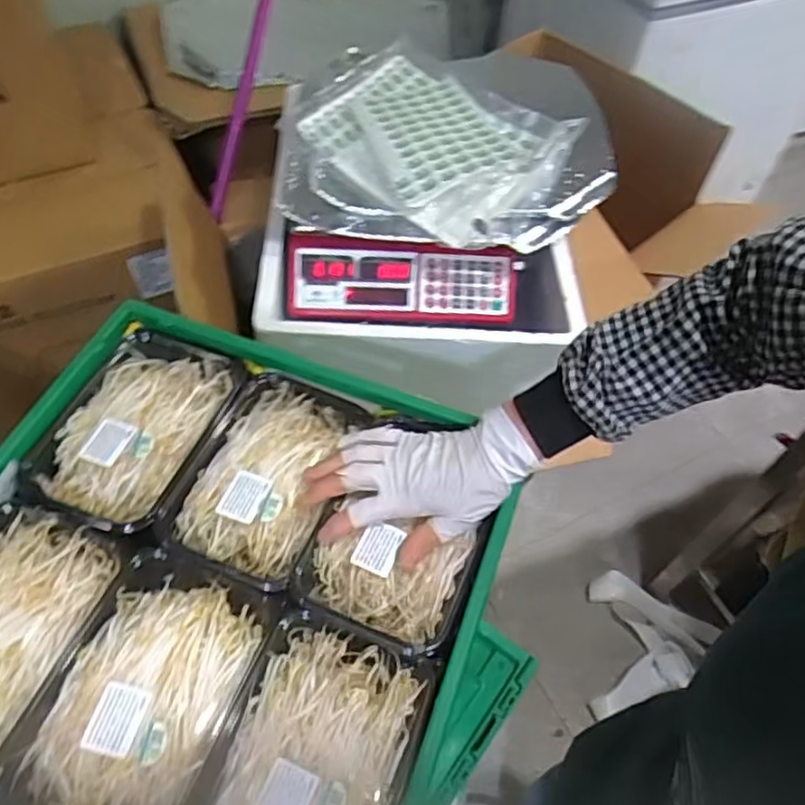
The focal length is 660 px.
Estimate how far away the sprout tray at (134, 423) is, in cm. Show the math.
Endpoints: (187, 345), (72, 515)
Physical size ≈ 17.5 cm
Size in the image = √((187 − 72)² + (515 − 345)²) = 205 px
Depth = focal length × physical size ÷ size in the image = 660 × 17.5 ÷ 205 = 56.3 cm
